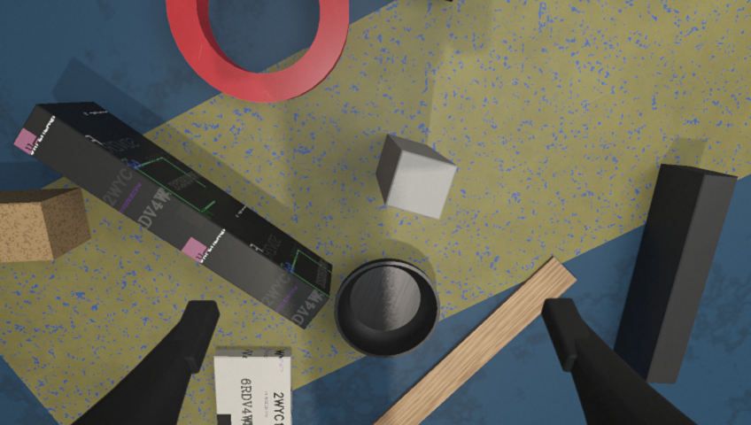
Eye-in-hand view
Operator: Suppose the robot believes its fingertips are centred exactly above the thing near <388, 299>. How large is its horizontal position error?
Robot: 9.7cm
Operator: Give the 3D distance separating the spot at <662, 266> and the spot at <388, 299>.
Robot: 20.7cm
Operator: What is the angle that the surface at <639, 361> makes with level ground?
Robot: 90°
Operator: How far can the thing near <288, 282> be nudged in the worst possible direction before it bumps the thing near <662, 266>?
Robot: 24.4cm
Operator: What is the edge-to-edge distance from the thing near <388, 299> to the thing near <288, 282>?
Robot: 1.0cm
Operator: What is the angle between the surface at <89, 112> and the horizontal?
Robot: 90°
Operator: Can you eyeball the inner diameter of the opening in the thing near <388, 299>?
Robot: 7.6cm
